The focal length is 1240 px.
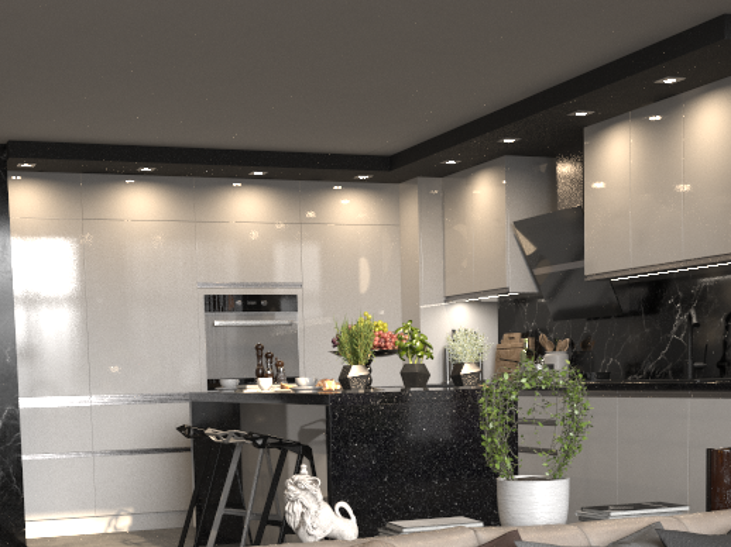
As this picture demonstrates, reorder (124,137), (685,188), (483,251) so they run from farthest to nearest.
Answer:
(483,251) → (124,137) → (685,188)

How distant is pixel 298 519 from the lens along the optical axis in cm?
331

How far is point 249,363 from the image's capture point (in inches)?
327

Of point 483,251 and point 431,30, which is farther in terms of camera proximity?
point 483,251

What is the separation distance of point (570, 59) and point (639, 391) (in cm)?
162

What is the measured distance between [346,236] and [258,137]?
4.35 ft

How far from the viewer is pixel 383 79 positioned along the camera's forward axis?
626cm

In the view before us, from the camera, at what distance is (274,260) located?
8461 millimetres

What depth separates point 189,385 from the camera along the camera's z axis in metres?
8.15

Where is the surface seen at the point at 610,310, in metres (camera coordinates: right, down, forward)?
(1.41, 0.23, 7.27)

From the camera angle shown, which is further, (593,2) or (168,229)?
(168,229)

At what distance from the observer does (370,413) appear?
5.23 metres

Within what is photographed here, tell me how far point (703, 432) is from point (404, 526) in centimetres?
272

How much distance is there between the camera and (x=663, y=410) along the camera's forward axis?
6016 millimetres

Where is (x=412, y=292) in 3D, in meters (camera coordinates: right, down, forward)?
(0.32, 0.14, 8.64)

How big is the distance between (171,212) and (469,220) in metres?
1.94

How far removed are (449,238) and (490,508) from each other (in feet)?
11.1

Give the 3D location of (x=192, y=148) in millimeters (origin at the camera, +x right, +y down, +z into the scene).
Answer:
(-1067, -751, 7833)

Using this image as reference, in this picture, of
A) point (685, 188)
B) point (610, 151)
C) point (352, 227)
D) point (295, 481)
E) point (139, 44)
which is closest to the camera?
point (295, 481)

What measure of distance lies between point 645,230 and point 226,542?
9.68 ft

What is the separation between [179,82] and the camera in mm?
6160

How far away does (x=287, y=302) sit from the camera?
8.46 metres

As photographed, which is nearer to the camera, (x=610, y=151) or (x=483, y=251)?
(x=610, y=151)
